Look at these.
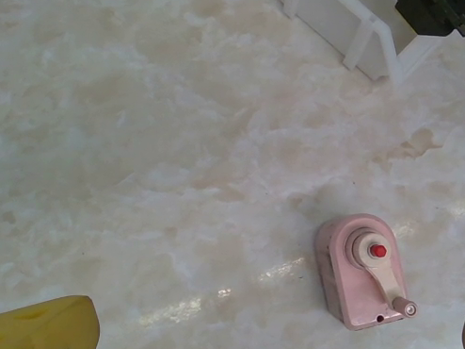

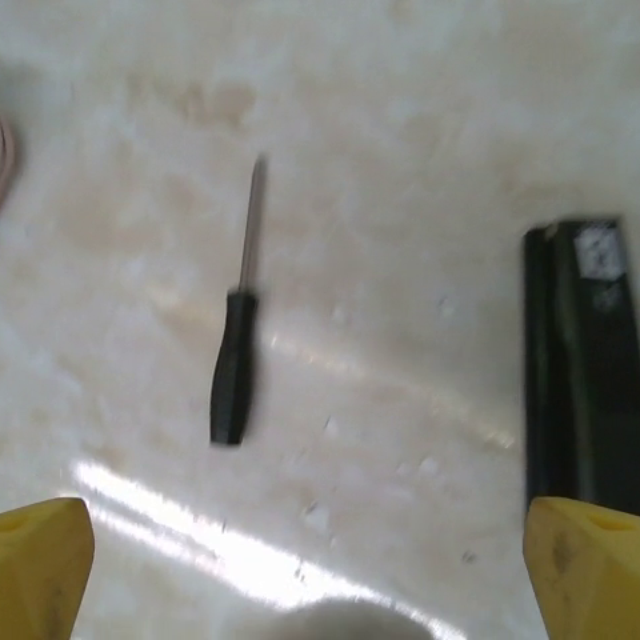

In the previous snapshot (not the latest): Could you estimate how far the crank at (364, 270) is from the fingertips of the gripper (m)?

0.202 m

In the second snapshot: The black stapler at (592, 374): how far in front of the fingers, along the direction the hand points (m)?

0.098 m

